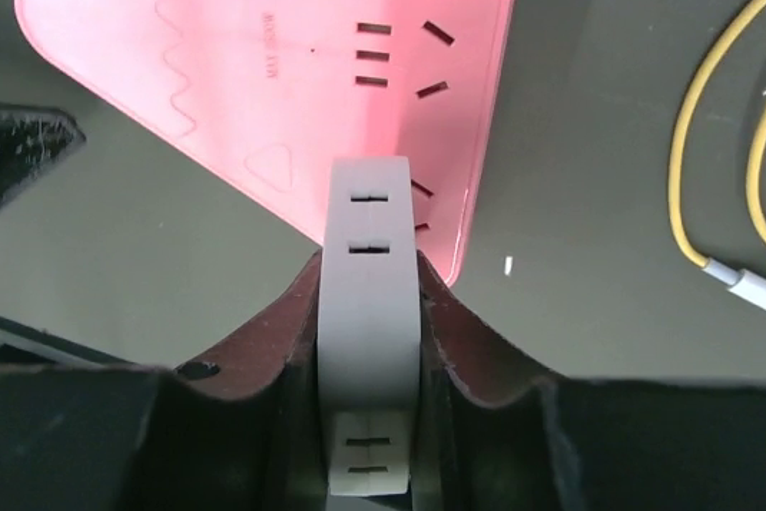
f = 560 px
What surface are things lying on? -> They are on a plain, flat grey-green surface.
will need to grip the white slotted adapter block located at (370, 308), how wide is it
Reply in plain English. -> The width across the white slotted adapter block located at (370, 308) works out to 1.7 cm.
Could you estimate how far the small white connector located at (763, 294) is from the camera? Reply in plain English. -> From the lens, the small white connector located at (763, 294) is about 16.3 cm away.
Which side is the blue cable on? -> The cable is yellow, not blue, and it is on the right side.
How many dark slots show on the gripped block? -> Four slots
